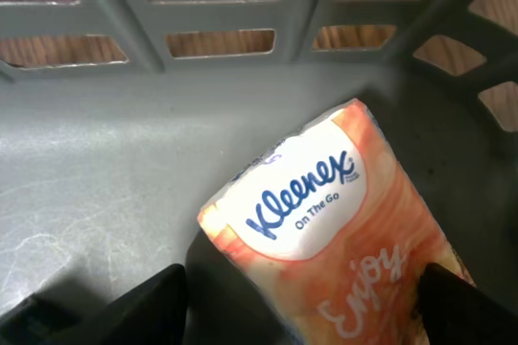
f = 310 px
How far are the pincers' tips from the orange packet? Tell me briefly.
Distance from the claw tips to the orange packet is estimated at 2.9 cm.
